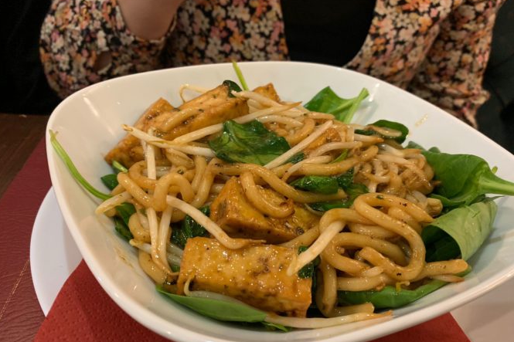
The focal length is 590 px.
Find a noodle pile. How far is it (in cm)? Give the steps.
Pixel: (270, 190)
Edge pixels: (115, 153), (464, 264)
Apparent size = sqrt((464 - 115)^2 + (264 - 153)^2) = 366 px
Real size: about 20.3 cm
Depth = focal length * real size / apparent size = 590 * 20.3 / 366 = 32.7 cm
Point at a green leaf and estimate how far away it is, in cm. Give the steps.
Pixel: (392, 295)
Edge pixels: (339, 303), (469, 270)
Apparent size = sqrt((469 - 339)^2 + (303 - 270)^2) = 134 px
Real size: about 6.6 cm
Depth = focal length * real size / apparent size = 590 * 6.6 / 134 = 29.1 cm
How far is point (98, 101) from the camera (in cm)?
37.0
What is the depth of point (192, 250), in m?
0.286
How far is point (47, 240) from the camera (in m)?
0.341
